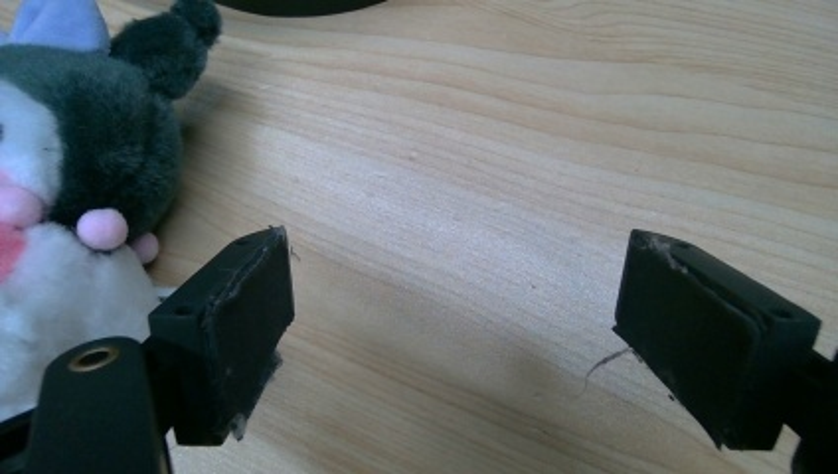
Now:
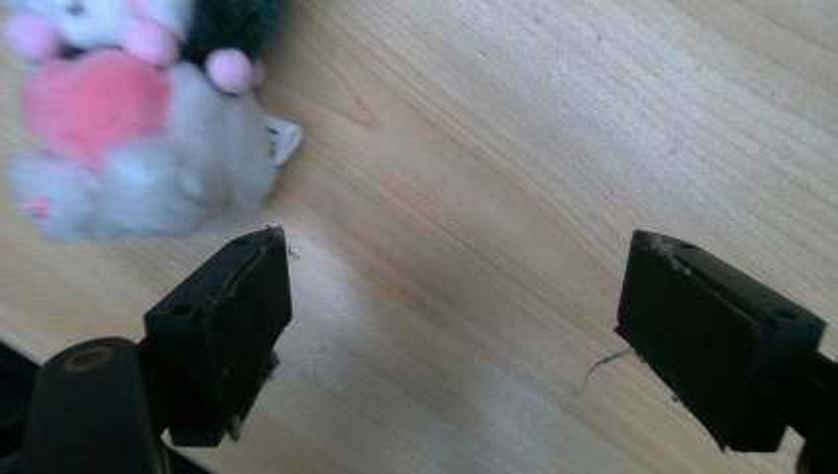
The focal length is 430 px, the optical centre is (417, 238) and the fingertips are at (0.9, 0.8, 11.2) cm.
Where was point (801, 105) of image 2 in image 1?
[666, 173]
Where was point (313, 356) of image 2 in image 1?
out of view
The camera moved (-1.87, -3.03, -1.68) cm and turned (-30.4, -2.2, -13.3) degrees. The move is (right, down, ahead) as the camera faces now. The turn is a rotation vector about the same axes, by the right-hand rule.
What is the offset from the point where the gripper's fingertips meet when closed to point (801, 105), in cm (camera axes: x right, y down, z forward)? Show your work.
In image 1: (666, 173)
Lens distortion: small
Corrected for the turn = (666, 173) rotated by (30.4, 2.2, 13.3) degrees = (789, -26)
Parallax in y = -26 - 105 = -131 px
Pixels from centre = -26 - 238 = -264 px
Depth = (focal length * move down - pixels from centre * move ahead) / parallax = (430 * (-3.03) - (-264) * (-1.68)) / (-131) = (-1302.9 - 443.52) / (-131) = -1746.42 / (-131) = 13.3 cm
Right of the camera = (x - centre x) * depth / focal length = (801 - 417) * 13.3 / 430 = 11.9 cm
Down from the camera = (y - centre y) * depth / focal length = (105 - 238) * 13.3 / 430 = -4.1 cm
From the fingertips = (right, down, depth) - fingertips = (11.9, -4.1, 13.3) - (0.9, 0.8, 11.2) = (11.0, -4.9, 2.1) cm
If I closed now, would that point be between the fingertips? no
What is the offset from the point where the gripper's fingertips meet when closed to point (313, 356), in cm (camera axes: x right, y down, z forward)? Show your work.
In image 1: out of view, so can't triangulate
Depth: about 14.7 cm
Right of the camera = (x - centre x) * depth / focal length = (313 - 417) * 14.7 / 430 = -3.6 cm
Down from the camera = (y - centre y) * depth / focal length = (356 - 238) * 14.7 / 430 = 4.0 cm
From the fingertips = (right, down, depth) - fingertips = (-3.6, 4.0, 14.7) - (0.9, 0.8, 11.2) = (-4.5, 3.2, 3.5) cm
If I closed now, would that point be between the fingertips? no
